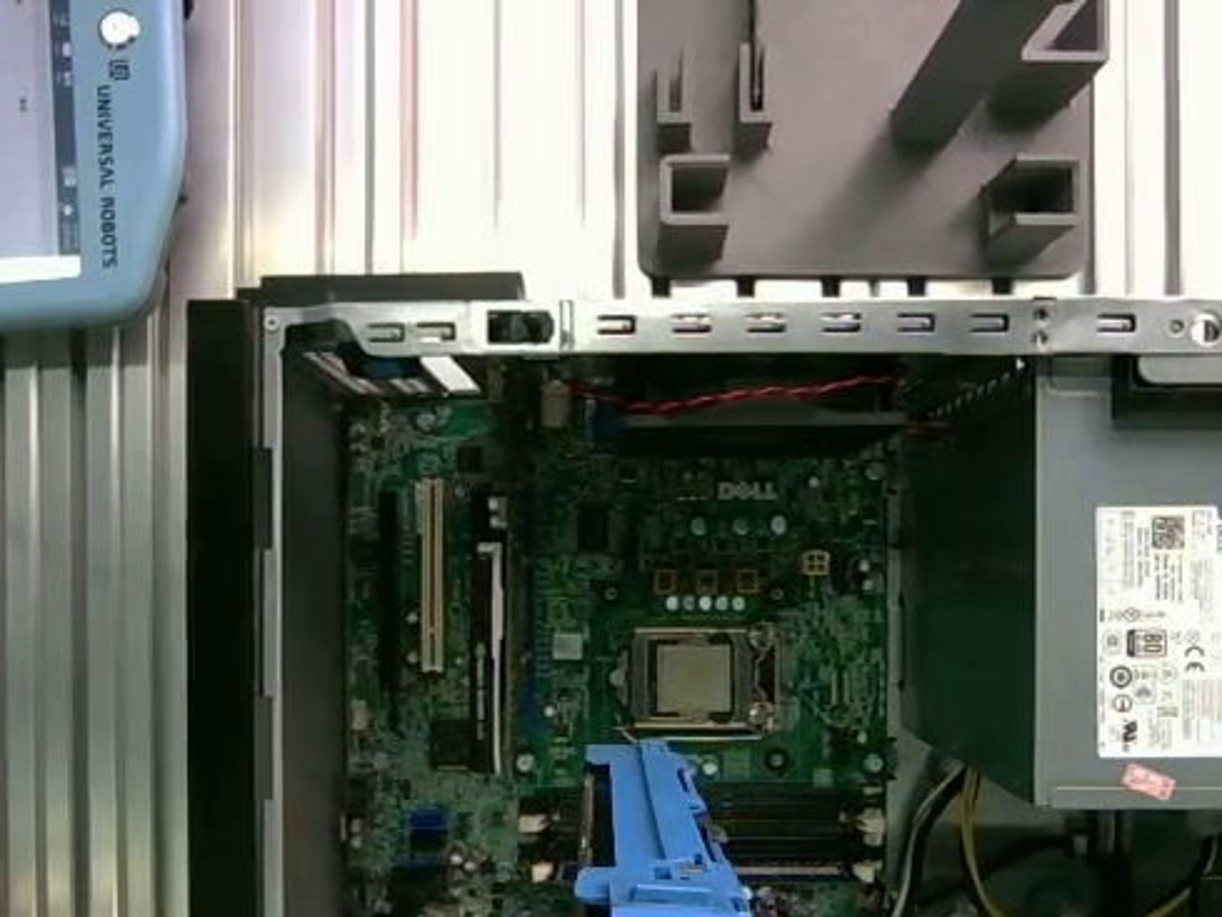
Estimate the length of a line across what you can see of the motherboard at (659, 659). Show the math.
Actual span ≈ 24.3 cm
Opposite edges: (348, 659), (888, 659)
Apparent span = 888 - 348 = 540 px
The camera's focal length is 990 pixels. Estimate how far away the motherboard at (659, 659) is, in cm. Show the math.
Depth = focal length * actual span / apparent span = 990 * 24.3 / 540 = 44.5 cm
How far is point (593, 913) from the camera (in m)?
0.145
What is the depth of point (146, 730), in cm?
46.7
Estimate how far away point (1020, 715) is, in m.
0.313
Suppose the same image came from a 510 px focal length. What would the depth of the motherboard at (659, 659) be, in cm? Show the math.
Depth = focal length * actual span / apparent span = 510 * 24.3 / 540 = 22.9 cm
